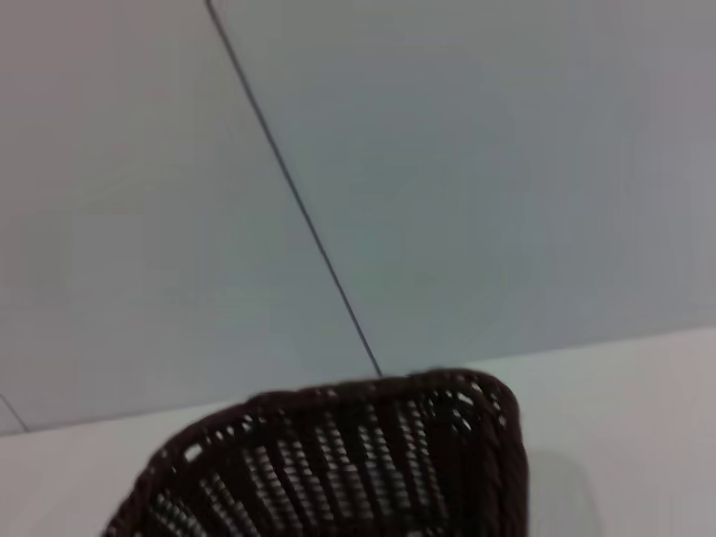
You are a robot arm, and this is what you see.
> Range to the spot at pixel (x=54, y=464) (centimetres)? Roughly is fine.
About 66 cm
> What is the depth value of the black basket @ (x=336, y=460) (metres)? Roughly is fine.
About 0.44 m
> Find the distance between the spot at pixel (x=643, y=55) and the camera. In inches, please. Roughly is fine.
About 16 in
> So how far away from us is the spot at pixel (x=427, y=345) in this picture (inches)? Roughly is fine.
About 21 in
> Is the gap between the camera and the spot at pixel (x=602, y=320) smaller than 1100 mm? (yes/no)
Yes
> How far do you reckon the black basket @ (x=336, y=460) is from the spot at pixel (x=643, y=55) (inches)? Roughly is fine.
About 12 in
